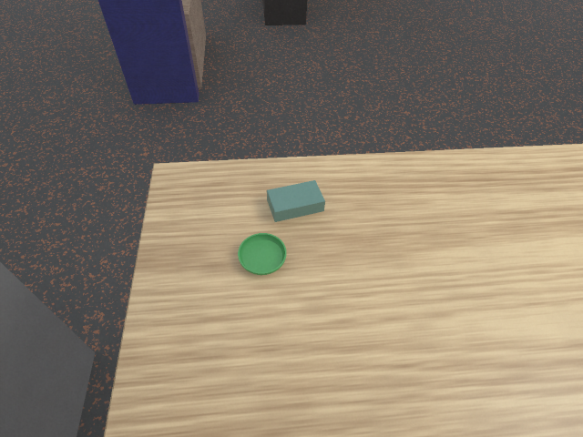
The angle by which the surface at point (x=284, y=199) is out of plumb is 90 deg.
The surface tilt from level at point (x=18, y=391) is 90 deg.
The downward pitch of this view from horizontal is 51 deg.
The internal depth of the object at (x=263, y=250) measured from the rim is 0.8 centimeters.
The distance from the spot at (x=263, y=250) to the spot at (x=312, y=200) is 9.4 centimeters.
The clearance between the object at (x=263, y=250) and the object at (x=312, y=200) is 2.7 centimeters.
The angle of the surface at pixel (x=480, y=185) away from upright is 90 deg.
